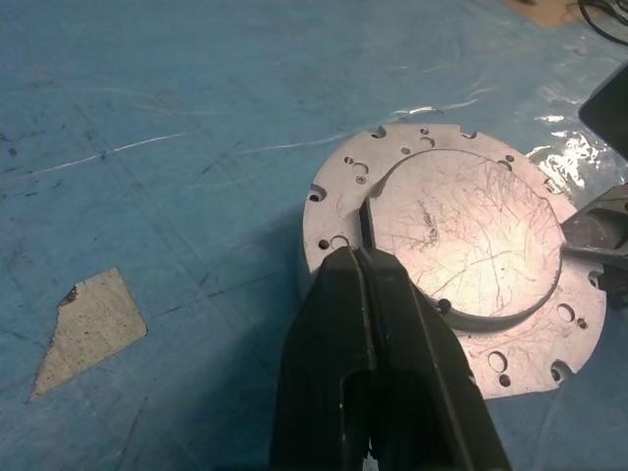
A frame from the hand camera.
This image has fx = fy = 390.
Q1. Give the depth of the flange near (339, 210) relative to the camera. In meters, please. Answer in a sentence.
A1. The depth of the flange near (339, 210) is 0.122 m.

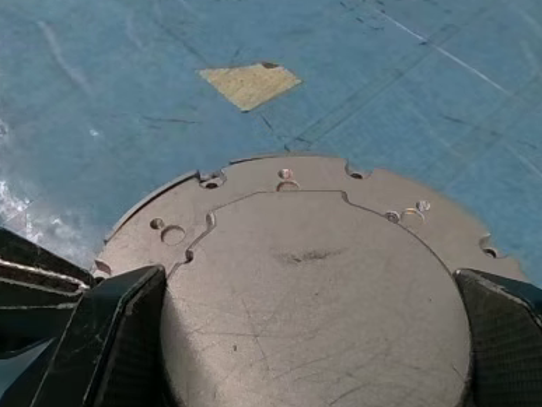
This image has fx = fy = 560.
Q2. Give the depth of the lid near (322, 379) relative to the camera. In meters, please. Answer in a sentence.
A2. The depth of the lid near (322, 379) is 0.085 m.

